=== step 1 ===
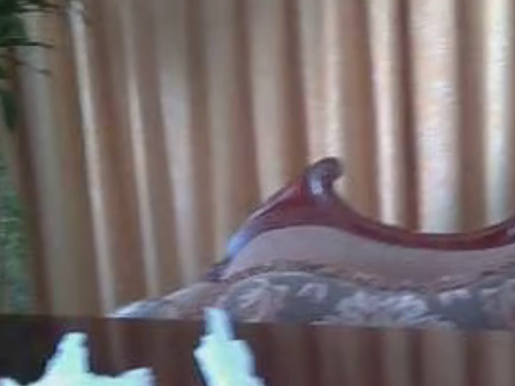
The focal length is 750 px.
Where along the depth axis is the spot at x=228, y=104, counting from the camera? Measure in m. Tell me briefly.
It's 2.53 m away.
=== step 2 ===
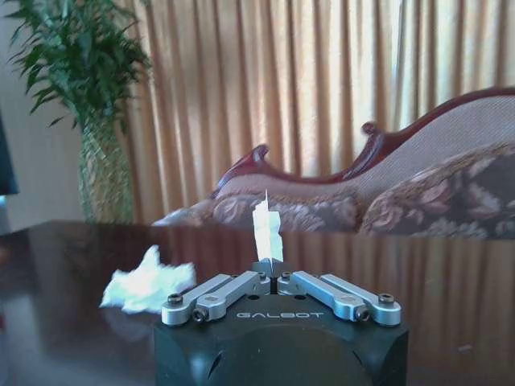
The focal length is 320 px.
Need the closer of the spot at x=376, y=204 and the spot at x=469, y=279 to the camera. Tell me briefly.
The spot at x=469, y=279 is in front.
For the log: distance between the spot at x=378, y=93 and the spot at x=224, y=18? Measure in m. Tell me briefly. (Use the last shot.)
Straight line: 1.17 m.
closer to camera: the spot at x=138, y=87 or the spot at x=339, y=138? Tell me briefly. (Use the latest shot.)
The spot at x=339, y=138, it seems.
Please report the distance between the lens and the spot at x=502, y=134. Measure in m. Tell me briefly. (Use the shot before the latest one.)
It's roughly 2.15 m from the lens.
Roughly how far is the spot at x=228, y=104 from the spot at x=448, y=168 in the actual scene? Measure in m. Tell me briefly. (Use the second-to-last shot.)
Estimated: 0.76 m.
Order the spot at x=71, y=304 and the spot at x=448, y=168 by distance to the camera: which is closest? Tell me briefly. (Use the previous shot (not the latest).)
That would be the spot at x=448, y=168.
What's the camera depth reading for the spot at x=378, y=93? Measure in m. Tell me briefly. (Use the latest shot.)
The camera is 1.93 m from the spot at x=378, y=93.
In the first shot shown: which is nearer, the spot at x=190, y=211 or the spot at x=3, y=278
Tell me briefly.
The spot at x=3, y=278 is closer.
